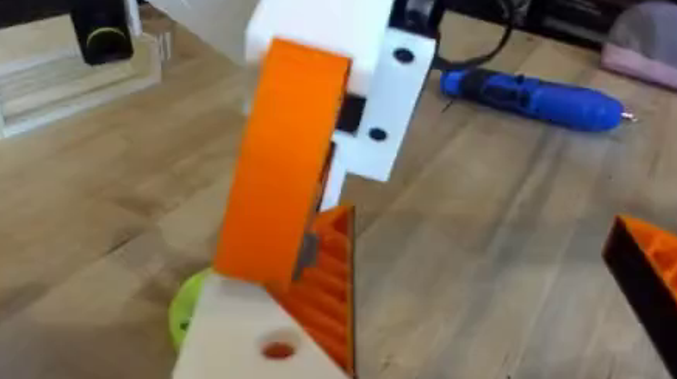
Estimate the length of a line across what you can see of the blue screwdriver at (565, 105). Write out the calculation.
True span ≈ 24.8 cm
Opposite edges: (440, 80), (634, 119)
Span in the image = sqrt((634 - 440)^2 + (119 - 80)^2) = 198 px
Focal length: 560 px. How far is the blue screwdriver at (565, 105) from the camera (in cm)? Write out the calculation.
Depth = focal length * true span / span in the image = 560 * 24.8 / 198 = 70.1 cm
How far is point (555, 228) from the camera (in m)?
0.51
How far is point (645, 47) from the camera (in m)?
0.81
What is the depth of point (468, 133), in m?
0.64
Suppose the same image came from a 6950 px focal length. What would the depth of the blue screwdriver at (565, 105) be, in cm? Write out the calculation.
Depth = focal length * true span / span in the image = 6950 * 24.8 / 198 = 870.5 cm
